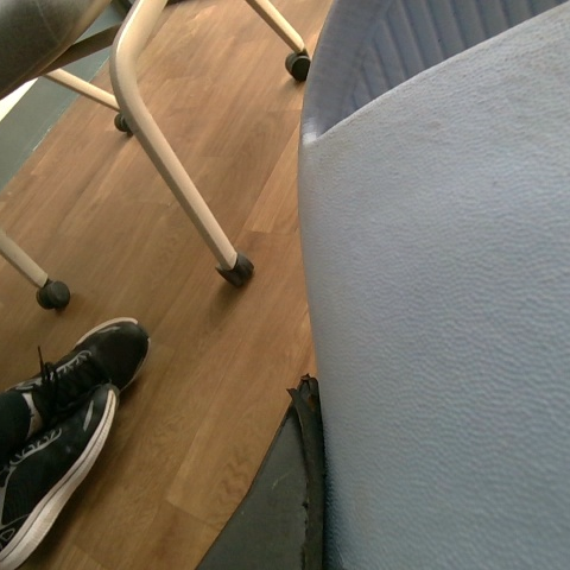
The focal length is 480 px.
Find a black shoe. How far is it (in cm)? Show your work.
Position in the image: (30, 489)
Edge pixels: (10, 458), (68, 499)
Apparent span = √((68 - 10)² + (499 - 458)²) = 71 px
Real span ≈ 9.2 cm
Distance = focal length × real span / apparent span = 480 × 9.2 / 71 = 62.2 cm
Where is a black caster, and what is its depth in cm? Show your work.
Position in the image: (239, 276)
Edge pixels: (226, 279), (247, 258)
Apparent span = √((247 - 226)² + (279 - 258)²) = 30 px
Real span ≈ 4.4 cm
Distance = focal length × real span / apparent span = 480 × 4.4 / 30 = 70.4 cm
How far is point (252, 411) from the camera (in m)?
0.620
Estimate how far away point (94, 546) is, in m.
0.625
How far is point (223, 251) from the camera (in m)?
0.660
